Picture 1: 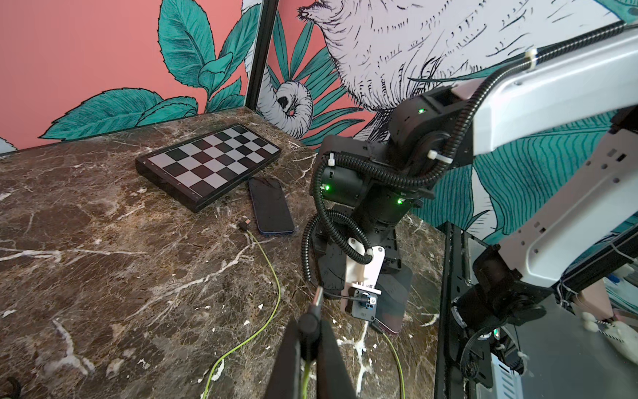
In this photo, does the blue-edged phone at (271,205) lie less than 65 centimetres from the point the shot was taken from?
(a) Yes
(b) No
a
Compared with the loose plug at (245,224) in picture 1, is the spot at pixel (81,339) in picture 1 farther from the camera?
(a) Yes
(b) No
b
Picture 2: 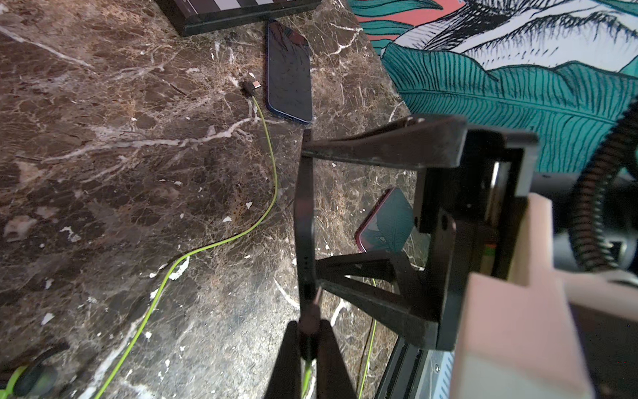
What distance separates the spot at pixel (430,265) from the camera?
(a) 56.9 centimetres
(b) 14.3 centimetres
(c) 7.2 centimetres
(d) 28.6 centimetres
b
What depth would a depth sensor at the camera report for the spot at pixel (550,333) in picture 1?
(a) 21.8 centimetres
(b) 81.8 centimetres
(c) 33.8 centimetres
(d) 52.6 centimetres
d
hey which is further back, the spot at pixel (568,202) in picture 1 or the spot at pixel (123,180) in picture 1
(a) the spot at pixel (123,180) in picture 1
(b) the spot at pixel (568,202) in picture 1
a
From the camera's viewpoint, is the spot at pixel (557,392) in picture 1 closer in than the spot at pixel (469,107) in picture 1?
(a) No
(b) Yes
a
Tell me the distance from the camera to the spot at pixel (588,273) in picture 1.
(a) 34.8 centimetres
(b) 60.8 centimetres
b
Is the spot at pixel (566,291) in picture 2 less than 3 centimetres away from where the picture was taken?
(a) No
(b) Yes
a
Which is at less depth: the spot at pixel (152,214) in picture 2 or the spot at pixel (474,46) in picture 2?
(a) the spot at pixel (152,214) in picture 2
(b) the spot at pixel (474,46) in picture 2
a
